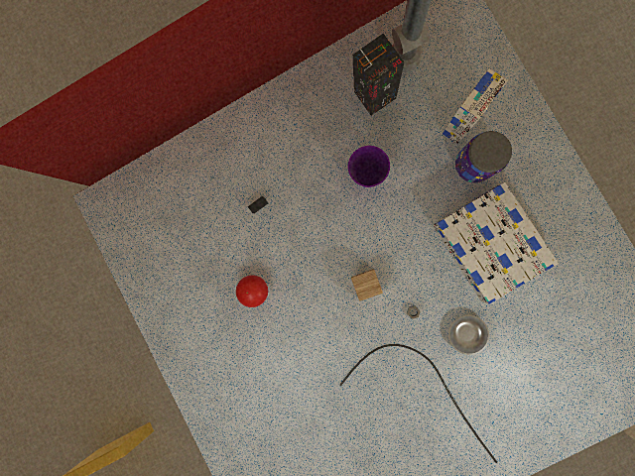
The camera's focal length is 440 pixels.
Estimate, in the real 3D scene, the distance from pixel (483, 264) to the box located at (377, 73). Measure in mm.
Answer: 441 millimeters
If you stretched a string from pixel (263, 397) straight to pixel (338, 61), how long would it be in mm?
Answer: 799 millimeters
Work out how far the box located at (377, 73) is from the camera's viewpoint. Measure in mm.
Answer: 814 millimeters
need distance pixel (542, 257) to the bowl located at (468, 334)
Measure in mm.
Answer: 226 millimeters
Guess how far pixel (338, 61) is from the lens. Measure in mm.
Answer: 1018 millimeters
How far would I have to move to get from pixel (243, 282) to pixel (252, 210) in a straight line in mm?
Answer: 166 millimeters
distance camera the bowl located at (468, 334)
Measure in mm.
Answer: 964 millimeters
